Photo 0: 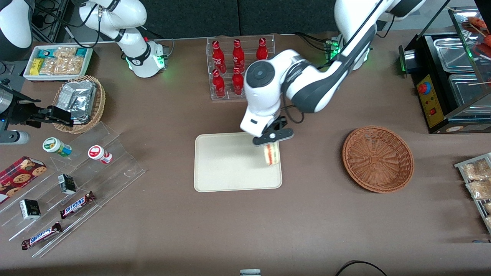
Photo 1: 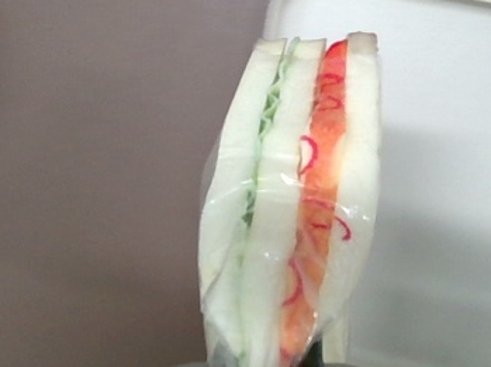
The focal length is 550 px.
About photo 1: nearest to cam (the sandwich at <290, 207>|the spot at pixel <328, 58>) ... sandwich at <290, 207>
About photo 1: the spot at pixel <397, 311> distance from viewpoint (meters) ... 0.377
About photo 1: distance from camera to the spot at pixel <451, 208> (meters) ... 0.358
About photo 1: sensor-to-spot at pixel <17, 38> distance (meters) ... 0.411
